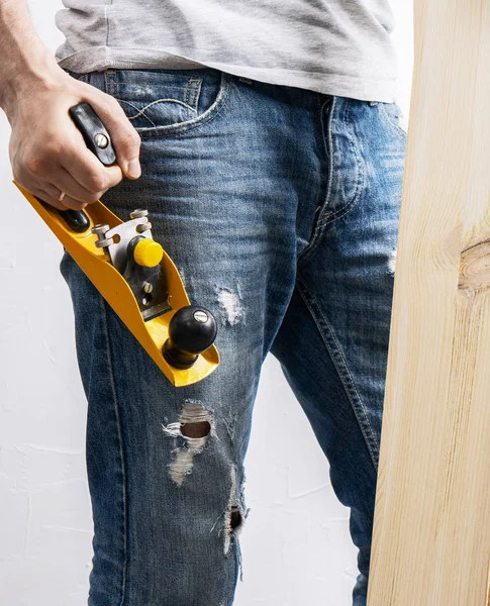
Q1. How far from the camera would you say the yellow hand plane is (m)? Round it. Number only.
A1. 1.11

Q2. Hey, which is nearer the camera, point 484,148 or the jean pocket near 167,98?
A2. point 484,148

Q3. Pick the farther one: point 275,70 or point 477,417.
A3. point 275,70

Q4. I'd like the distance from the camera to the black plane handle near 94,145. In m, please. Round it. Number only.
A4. 1.06

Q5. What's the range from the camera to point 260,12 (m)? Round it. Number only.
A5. 1.17

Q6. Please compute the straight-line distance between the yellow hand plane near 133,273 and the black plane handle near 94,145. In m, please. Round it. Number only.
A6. 0.13

